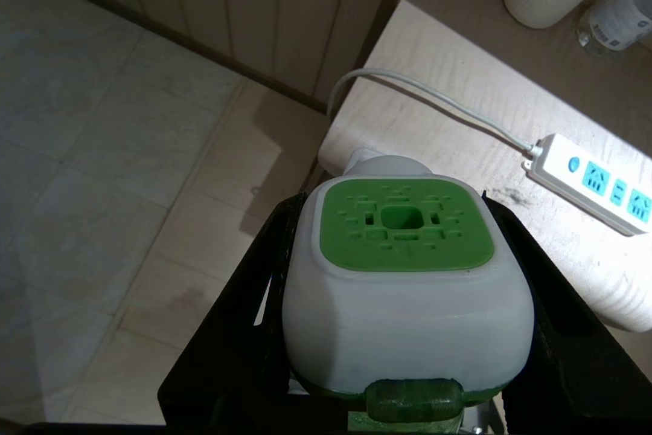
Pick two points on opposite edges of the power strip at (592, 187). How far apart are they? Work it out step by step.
True size ≈ 5.6 cm
Endpoints: (580, 207), (606, 165)
Apparent size = √((606 − 580)² + (207 − 165)²) = 49 px
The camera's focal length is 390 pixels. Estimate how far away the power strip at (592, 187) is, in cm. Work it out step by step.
Distance = focal length × true size / apparent size = 390 × 5.6 / 49 = 44.6 cm
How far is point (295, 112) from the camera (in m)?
1.163
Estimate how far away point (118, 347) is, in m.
1.007
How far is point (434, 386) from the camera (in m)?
0.068
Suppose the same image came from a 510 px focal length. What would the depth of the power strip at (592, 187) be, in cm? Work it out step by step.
Distance = focal length × true size / apparent size = 510 × 5.6 / 49 = 58.3 cm
